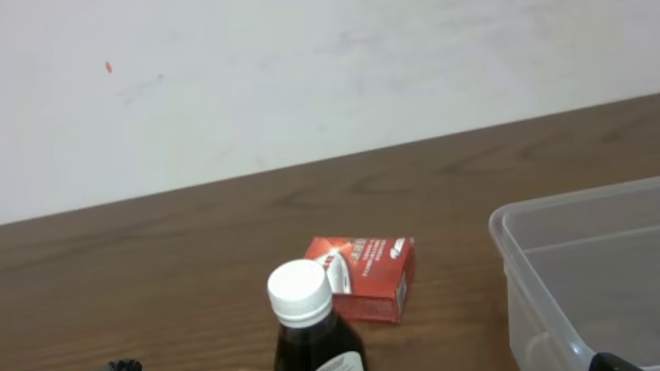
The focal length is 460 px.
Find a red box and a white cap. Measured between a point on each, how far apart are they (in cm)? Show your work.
Red box: pixel (368, 263), depth ~ 35.1 cm
White cap: pixel (298, 282), depth ~ 22.2 cm
Offset in the image plane ~ 3.7 cm
Depth offset = 35.1 - 22.2 = 12.9 cm
Straight-line distance = sqrt(offset in the image plane**2 + depth offset**2) = sqrt(3.7**2 + 12.9**2) = 13.4 cm
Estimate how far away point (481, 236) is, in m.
0.415
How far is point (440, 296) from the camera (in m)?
0.358
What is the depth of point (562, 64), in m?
0.583
